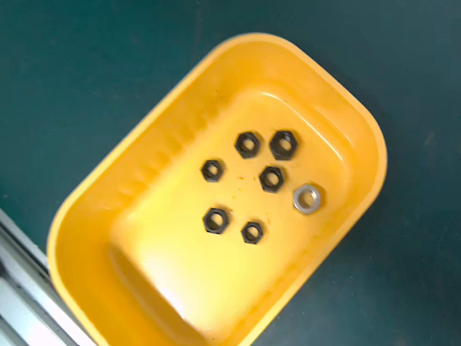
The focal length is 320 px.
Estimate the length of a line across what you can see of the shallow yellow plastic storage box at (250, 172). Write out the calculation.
Real span: about 25.4 cm
Endpoints: (95, 340), (336, 81)
Span in pixels = sqrt((336 - 95)^2 + (340 - 81)^2) = 354 px
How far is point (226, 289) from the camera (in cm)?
28.7
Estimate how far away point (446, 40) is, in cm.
33.1
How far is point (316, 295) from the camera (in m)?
0.287
